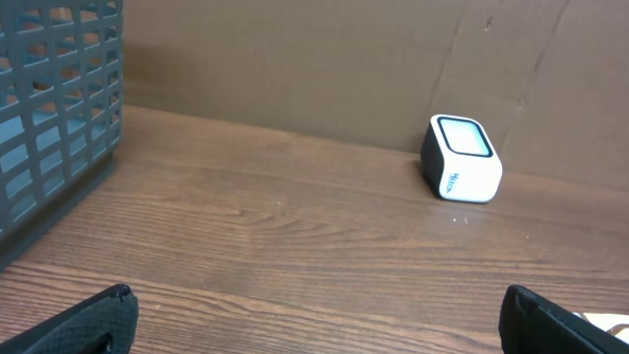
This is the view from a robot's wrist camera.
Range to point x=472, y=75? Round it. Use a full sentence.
From the lens, point x=472, y=75 is about 22 inches away.

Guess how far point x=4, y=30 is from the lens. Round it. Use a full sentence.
Along the camera's viewing axis, point x=4, y=30 is 9 inches out.

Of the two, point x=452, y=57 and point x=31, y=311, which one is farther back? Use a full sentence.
Of point x=452, y=57 and point x=31, y=311, the more distant from the viewpoint is point x=452, y=57.

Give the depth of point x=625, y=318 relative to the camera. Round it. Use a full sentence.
In camera coordinates, point x=625, y=318 has a depth of 12 inches.

